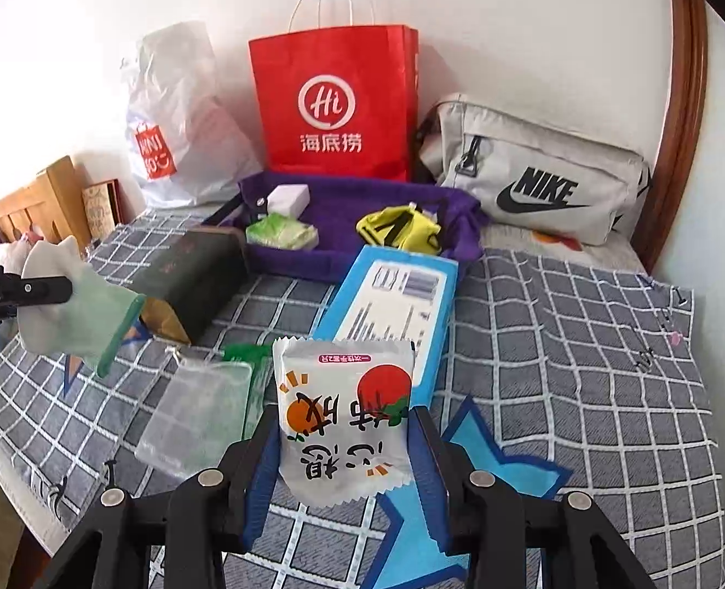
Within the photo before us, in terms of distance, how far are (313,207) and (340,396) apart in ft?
1.372

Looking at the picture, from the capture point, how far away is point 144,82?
1.164ft

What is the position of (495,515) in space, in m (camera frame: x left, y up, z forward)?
(-0.031, -0.048, 0.059)

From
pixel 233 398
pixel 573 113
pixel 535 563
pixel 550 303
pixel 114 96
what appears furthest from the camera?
pixel 114 96

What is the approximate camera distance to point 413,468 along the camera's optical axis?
0.318 feet

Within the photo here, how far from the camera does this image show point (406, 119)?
0.427 metres

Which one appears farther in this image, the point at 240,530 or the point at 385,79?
the point at 385,79

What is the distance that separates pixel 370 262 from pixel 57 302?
9.98 inches

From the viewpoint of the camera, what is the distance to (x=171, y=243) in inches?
17.72

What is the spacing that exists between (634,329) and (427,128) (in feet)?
1.374

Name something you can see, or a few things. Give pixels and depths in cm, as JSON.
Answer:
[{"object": "red paper bag", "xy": [334, 104], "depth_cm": 42.9}]

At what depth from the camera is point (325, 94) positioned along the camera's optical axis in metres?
0.422

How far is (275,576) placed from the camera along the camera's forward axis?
150mm

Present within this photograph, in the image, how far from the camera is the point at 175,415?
0.762ft

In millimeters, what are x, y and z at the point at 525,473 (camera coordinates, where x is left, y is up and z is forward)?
(-116, -121, 191)

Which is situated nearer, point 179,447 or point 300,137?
point 179,447

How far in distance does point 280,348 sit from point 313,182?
1.463 ft

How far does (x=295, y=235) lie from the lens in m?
0.387
